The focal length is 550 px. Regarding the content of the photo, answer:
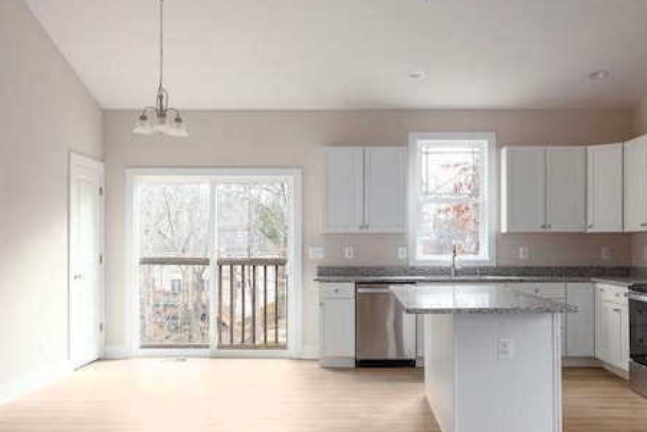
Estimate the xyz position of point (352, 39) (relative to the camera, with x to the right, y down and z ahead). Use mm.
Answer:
(271, -1571, 5024)

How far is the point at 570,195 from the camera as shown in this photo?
5615 millimetres

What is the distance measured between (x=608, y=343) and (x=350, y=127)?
3.42 meters

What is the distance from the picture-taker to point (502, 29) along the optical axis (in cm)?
479

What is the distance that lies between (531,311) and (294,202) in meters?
3.58

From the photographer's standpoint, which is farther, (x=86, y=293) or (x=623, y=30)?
(x=86, y=293)

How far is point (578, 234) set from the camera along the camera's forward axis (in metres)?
5.87

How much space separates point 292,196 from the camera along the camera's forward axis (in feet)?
20.1

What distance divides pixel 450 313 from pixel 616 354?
2.85 m

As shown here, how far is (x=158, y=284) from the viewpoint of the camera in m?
6.37

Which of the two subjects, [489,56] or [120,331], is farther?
[120,331]

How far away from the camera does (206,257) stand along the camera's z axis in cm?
634

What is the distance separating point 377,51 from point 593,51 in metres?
1.98

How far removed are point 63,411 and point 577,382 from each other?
4254 mm

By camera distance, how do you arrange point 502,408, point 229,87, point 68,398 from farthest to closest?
1. point 229,87
2. point 68,398
3. point 502,408

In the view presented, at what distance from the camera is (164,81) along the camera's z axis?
579cm

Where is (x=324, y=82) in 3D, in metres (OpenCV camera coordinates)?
(0.02, -1.34, 5.68)

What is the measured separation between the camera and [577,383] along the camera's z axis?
4723 mm

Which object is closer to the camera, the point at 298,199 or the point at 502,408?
the point at 502,408

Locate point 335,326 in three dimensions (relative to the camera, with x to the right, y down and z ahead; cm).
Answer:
(13, 112, 558)

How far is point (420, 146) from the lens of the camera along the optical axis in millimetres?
6057

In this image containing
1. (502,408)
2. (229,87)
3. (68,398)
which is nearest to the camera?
(502,408)

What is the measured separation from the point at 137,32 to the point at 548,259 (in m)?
4.68
